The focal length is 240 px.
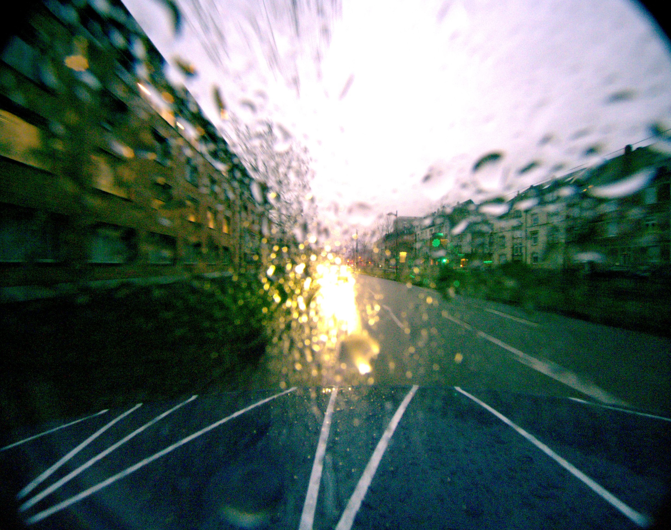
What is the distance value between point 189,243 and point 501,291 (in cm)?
2128

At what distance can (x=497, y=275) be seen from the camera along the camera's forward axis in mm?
21752

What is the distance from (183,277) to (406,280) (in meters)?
17.0

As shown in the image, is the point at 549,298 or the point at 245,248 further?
the point at 245,248

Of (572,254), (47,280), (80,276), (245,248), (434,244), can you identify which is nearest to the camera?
(47,280)

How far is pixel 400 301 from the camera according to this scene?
9.67 m

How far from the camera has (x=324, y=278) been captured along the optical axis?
86.6 feet

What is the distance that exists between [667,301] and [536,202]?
44.9 metres

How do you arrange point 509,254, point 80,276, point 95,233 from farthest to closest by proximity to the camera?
point 509,254, point 95,233, point 80,276

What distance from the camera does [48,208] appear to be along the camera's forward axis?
29.8 ft

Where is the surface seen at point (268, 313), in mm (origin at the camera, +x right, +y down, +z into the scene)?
(-2088, 1407, 7213)

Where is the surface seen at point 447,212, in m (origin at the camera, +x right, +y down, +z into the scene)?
(7.29, -3.60, 15.53)

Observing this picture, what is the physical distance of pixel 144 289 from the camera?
13113 mm

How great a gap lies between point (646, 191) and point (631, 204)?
5.78 feet

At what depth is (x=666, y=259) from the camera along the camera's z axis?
27.0 m

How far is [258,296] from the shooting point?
1121cm

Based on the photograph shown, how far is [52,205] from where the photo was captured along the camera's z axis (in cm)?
919

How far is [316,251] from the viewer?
5269 centimetres

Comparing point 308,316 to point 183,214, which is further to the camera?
point 183,214

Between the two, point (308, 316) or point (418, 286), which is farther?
point (418, 286)

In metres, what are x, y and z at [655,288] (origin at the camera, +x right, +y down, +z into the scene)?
(15.03, 0.98, 11.12)

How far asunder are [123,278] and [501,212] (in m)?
61.7

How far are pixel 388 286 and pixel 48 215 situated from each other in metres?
16.1
